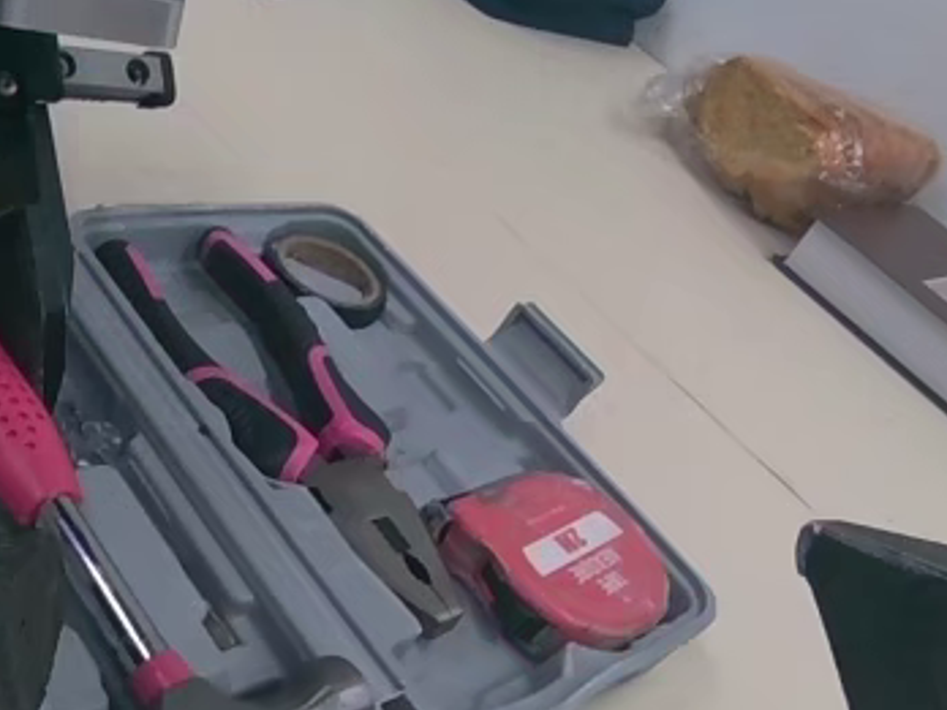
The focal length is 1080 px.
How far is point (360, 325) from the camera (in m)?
0.361
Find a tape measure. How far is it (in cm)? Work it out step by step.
Pixel: (545, 548)
Edges: (493, 485), (627, 646)
Size in pixels = √((627 - 493)² + (646 - 485)²) = 209 px
Actual size ≈ 5.6 cm
Distance = focal length × actual size / size in pixels = 1080 × 5.6 / 209 = 28.9 cm
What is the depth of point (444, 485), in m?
0.308
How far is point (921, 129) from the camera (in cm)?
73.1
